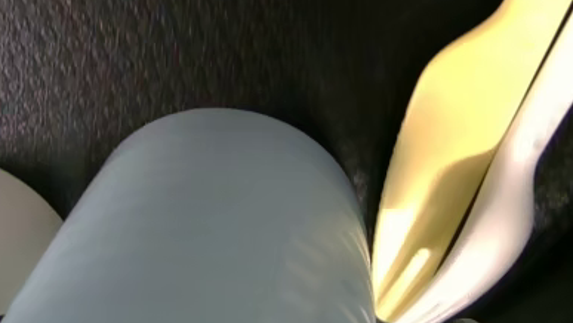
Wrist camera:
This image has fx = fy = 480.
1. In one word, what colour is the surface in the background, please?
Black
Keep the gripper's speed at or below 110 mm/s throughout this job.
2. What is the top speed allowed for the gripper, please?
110 mm/s
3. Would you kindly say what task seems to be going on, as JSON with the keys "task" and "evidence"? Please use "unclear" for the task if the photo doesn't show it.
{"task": "unclear", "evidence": "smooth objects are seen close up, but no definite action is visible"}
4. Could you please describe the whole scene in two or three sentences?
A large, smooth, grey-blue rounded object fills much of the lower part of the view, with part of a pale object at the left edge. On the right are a glossy yellow piece and a white piece, both long and curved, lying side by side. The background is dark and textured.
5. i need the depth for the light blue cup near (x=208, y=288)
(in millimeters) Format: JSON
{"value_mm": 75}
